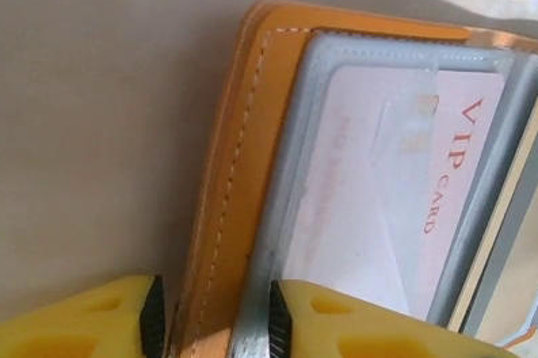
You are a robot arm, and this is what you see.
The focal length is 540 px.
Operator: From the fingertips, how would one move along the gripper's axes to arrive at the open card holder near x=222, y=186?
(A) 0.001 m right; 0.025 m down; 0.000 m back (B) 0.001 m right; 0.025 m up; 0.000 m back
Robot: B
